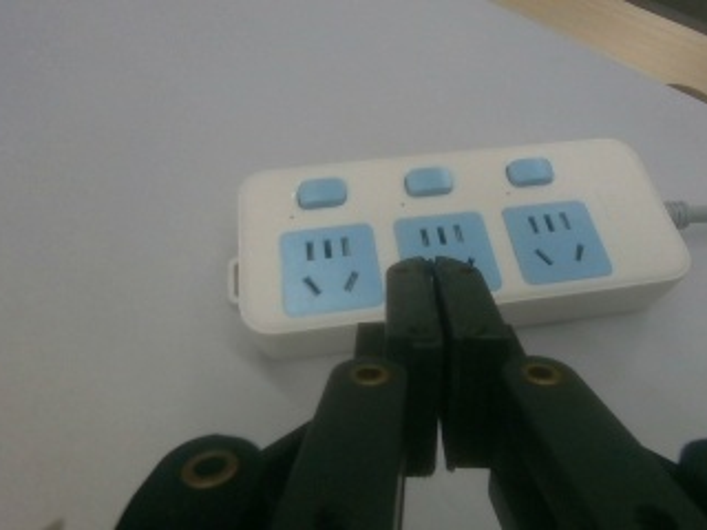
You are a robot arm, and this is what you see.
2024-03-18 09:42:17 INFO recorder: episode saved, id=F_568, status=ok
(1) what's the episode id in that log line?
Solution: F_568
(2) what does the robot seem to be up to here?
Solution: it seems to be reaching toward a power strip, maybe to press a switch.
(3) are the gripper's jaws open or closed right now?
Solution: closed
(4) Which one is more distant from the lens: point <58, 314> or point <389, 115>?
Solution: It's point <389, 115>.
(5) am i right that the power strip located at <449, 235> is further from camera than point <140, 285>
Solution: No
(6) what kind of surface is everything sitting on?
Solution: a plain, pale tabletop
